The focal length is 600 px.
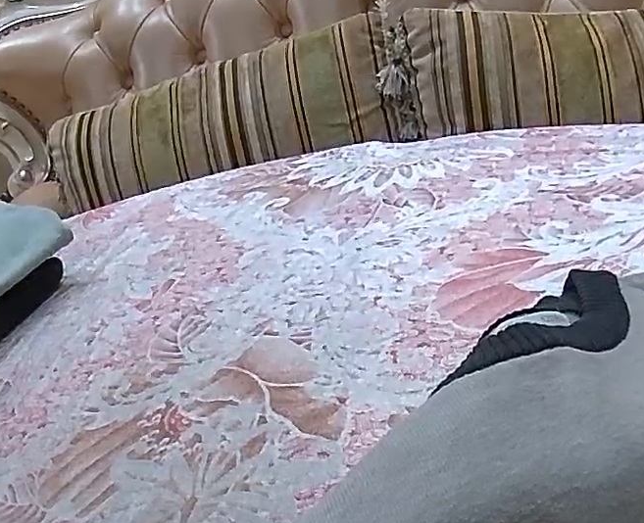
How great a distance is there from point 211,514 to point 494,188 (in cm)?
28.4

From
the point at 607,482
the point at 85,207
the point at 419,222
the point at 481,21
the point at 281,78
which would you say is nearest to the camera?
the point at 607,482

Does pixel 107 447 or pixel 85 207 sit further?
pixel 85 207

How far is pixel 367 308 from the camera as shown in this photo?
0.328 m

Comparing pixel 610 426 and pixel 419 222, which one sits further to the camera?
pixel 419 222

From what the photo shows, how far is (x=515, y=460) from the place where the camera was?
0.568 feet

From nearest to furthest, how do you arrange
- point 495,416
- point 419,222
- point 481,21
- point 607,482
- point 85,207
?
1. point 607,482
2. point 495,416
3. point 419,222
4. point 481,21
5. point 85,207

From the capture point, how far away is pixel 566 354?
20.5cm

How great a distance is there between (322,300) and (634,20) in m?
0.597

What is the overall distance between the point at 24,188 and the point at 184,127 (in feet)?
1.397

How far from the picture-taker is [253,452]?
0.858 ft

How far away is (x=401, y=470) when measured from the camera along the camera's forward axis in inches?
7.07

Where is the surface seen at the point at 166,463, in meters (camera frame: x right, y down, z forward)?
(-0.078, 0.091, 0.272)

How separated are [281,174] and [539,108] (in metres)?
0.332

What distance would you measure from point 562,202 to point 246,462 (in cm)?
25.7

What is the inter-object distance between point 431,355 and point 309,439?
72 millimetres

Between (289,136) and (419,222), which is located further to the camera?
(289,136)

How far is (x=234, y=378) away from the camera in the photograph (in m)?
0.309

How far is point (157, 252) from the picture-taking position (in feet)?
1.532

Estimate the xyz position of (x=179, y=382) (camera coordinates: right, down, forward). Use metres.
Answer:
(-0.079, 0.062, 0.320)

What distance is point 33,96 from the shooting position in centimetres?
100.7

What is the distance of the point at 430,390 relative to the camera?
263 millimetres

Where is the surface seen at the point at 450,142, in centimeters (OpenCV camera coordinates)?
(10.3, -10.2, 49.5)
